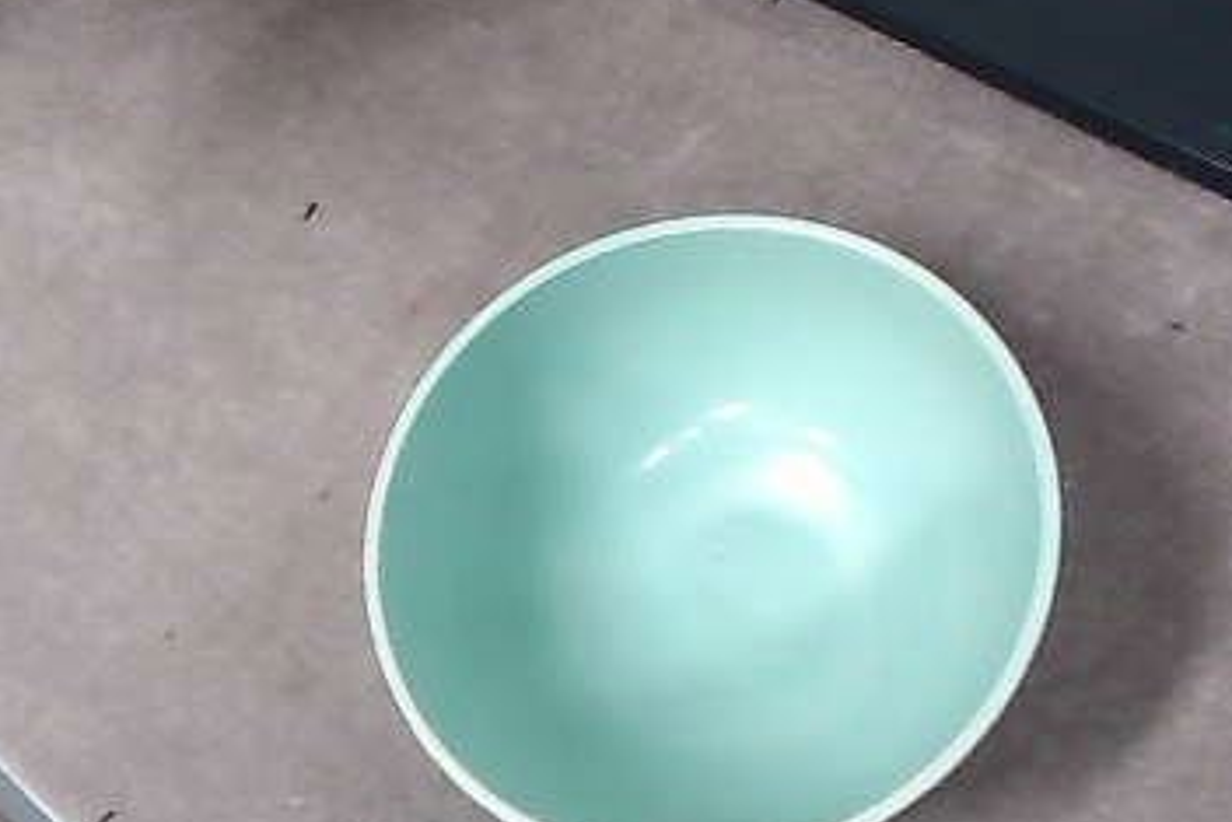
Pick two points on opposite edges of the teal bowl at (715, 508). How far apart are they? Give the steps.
Physical span ≈ 12.2 cm
Edges: (369, 543), (1058, 543)
Apparent span = 1058 - 369 = 689 px
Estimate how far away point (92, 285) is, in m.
0.42
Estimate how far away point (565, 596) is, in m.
0.33
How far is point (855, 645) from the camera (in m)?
0.31
